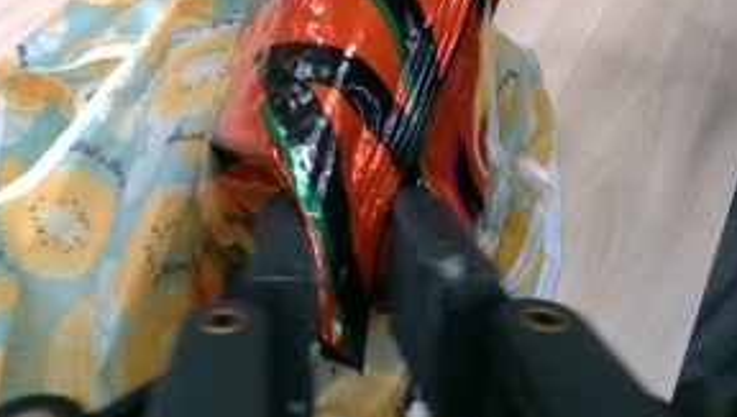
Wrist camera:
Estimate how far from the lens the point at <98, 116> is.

About 9.9 in

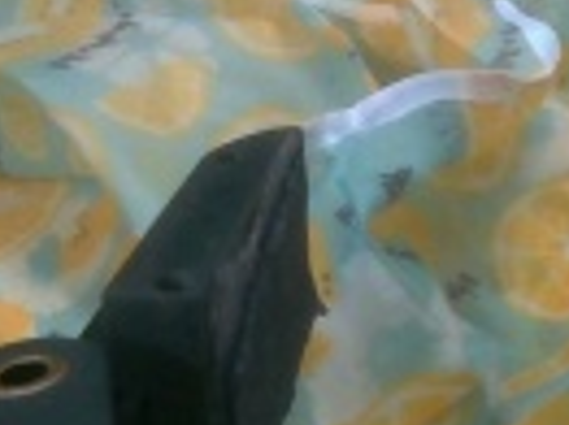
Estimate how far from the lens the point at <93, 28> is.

About 10.6 in

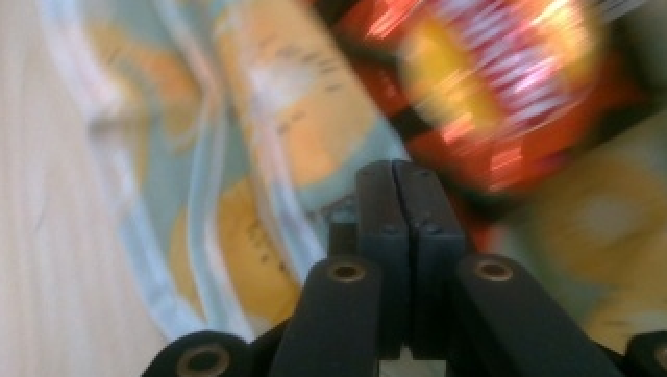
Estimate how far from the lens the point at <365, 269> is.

About 2.9 in

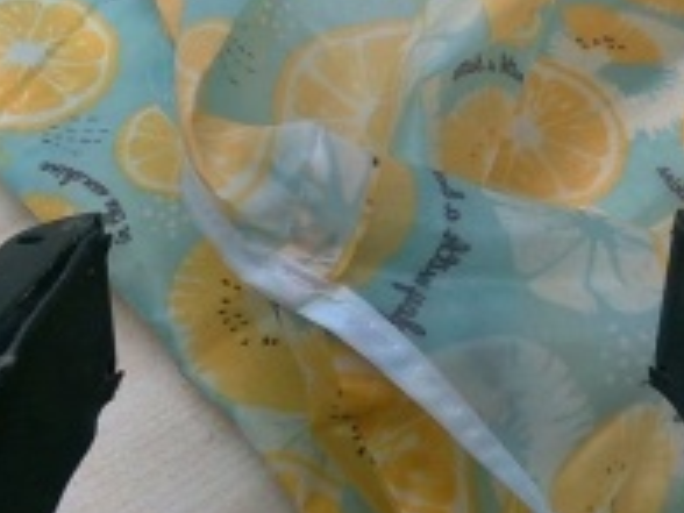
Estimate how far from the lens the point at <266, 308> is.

About 6.8 in

